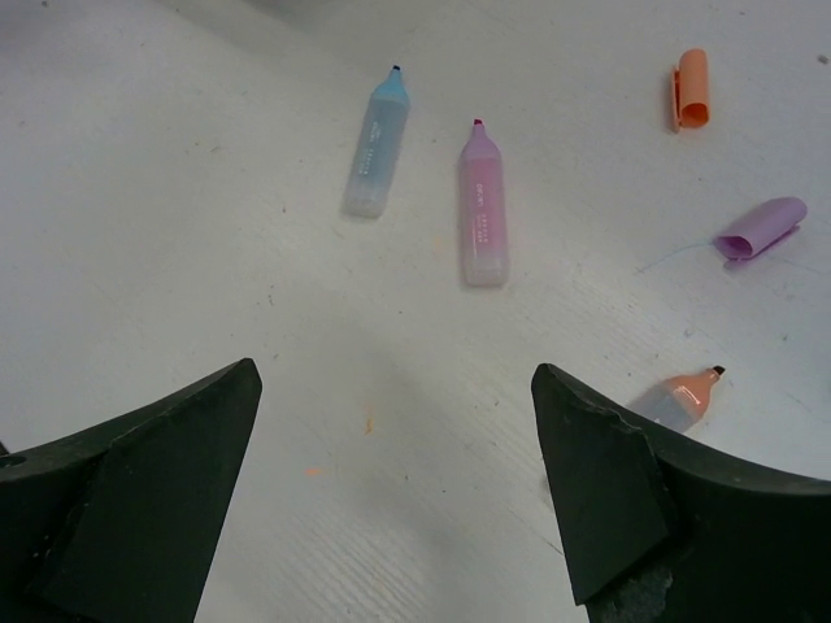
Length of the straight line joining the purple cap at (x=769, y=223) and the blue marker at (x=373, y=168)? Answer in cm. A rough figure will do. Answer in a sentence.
A straight line from the purple cap at (x=769, y=223) to the blue marker at (x=373, y=168) would be 21 cm long.

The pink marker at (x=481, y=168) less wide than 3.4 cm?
yep

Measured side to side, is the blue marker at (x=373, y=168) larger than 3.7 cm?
nope

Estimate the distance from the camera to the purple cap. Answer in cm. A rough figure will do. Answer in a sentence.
The camera sees the purple cap at a depth of 25 cm.

